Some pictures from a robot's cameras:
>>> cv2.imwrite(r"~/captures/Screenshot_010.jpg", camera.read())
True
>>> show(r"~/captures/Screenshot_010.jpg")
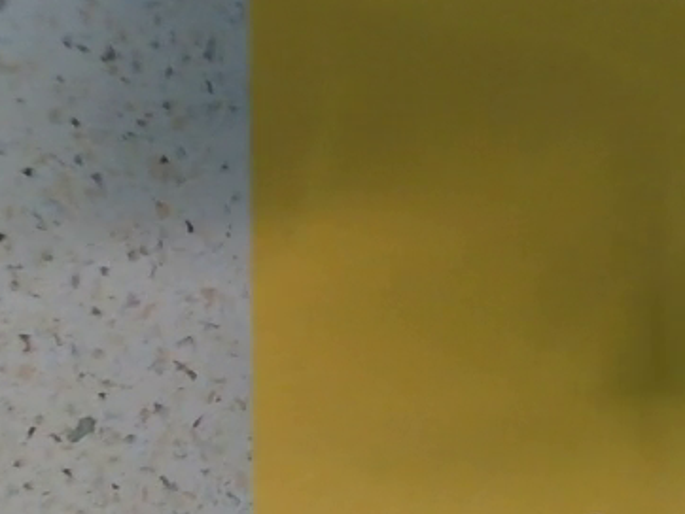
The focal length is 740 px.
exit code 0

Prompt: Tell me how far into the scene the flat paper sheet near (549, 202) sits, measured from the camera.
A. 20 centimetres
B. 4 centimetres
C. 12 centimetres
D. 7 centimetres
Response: C. 12 centimetres

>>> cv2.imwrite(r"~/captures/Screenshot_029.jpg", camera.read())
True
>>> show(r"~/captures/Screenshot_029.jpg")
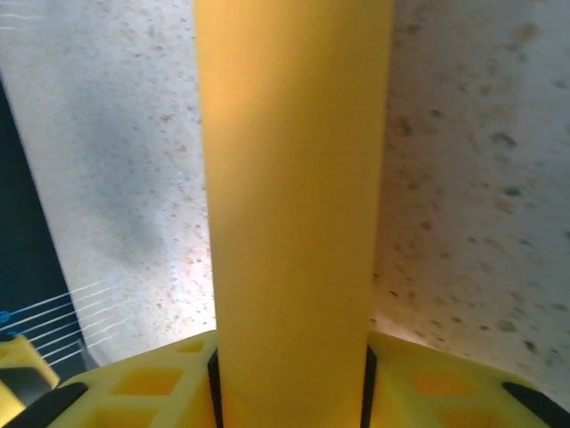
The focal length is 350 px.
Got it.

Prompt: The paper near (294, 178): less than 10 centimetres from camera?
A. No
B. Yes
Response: B. Yes

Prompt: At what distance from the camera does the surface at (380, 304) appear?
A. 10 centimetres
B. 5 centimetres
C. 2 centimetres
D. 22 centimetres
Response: A. 10 centimetres

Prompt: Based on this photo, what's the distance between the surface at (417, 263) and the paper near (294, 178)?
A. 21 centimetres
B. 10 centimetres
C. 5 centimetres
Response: C. 5 centimetres

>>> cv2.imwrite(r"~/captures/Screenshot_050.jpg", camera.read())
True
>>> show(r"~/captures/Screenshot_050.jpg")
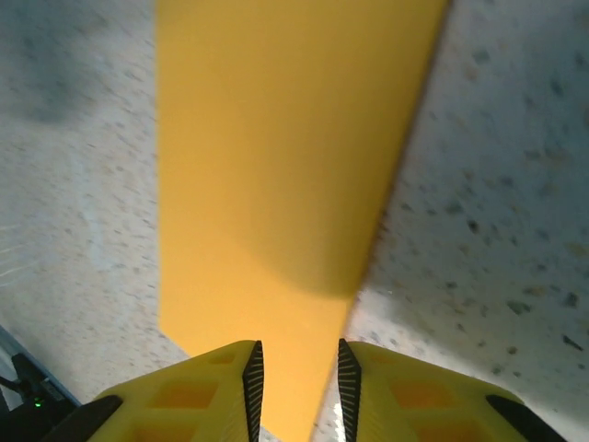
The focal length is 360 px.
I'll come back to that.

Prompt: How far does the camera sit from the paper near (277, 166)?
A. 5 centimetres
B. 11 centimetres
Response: B. 11 centimetres

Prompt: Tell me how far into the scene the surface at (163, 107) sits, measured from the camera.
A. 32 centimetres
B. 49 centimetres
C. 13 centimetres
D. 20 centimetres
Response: C. 13 centimetres

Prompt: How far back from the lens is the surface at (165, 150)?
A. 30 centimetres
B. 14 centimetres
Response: B. 14 centimetres

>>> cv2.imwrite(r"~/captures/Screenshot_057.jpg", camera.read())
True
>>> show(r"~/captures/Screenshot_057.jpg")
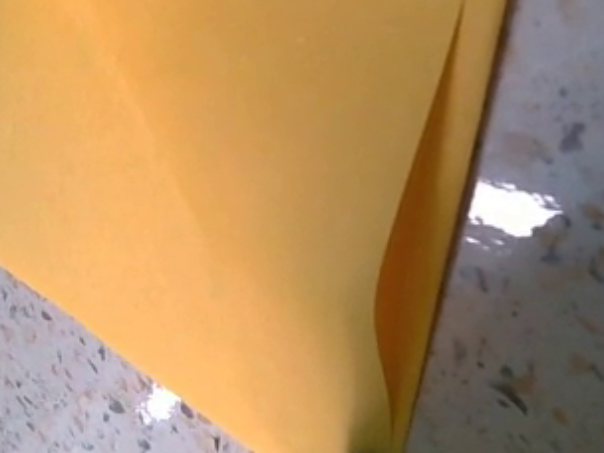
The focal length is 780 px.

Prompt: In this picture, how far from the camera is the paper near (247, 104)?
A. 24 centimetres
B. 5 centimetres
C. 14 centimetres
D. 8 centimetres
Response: D. 8 centimetres

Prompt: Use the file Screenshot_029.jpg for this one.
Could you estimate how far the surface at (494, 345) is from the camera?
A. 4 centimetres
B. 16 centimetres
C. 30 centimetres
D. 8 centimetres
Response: D. 8 centimetres

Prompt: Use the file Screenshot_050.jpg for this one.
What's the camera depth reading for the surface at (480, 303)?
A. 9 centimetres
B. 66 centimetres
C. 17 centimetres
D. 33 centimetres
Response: A. 9 centimetres

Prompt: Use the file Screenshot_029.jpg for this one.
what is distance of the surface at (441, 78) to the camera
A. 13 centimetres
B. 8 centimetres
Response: B. 8 centimetres

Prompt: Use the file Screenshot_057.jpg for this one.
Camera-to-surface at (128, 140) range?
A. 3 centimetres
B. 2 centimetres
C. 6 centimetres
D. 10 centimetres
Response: D. 10 centimetres

